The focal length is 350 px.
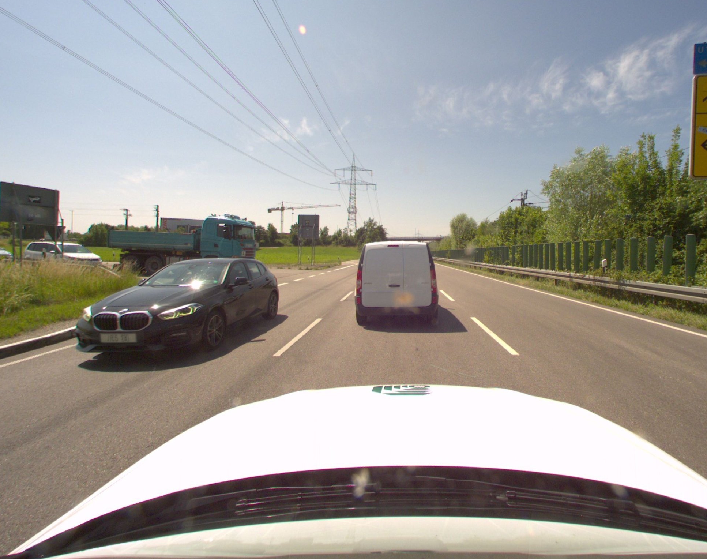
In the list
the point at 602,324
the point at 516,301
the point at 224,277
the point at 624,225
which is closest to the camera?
the point at 602,324

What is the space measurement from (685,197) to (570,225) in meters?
6.12

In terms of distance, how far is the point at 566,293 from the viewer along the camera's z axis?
39.4 feet

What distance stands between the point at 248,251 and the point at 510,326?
1685 cm

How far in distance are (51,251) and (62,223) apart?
554 cm

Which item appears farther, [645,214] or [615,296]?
[645,214]

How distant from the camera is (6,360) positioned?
19.8 ft

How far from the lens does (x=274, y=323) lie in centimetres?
805

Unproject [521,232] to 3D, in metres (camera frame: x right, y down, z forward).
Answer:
(13.29, -3.58, 26.34)

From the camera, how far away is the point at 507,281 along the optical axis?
58.4 ft

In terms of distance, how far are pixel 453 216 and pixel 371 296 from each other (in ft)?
158

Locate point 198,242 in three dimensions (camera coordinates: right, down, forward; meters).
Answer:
(-8.36, -2.09, 20.59)

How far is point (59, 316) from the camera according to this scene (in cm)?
826

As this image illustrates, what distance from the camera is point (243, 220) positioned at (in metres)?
21.4

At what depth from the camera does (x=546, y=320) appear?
24.3 feet

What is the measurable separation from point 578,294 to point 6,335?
45.9 feet

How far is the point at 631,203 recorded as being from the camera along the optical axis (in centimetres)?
1273

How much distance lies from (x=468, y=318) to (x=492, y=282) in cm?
1060

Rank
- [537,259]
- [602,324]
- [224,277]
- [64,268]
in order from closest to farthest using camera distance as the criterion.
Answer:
[602,324], [224,277], [64,268], [537,259]

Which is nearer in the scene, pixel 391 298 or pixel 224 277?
pixel 391 298

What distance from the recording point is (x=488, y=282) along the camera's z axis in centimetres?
1751

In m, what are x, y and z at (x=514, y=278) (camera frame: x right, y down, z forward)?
(8.57, -0.02, 17.94)

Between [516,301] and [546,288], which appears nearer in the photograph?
[516,301]
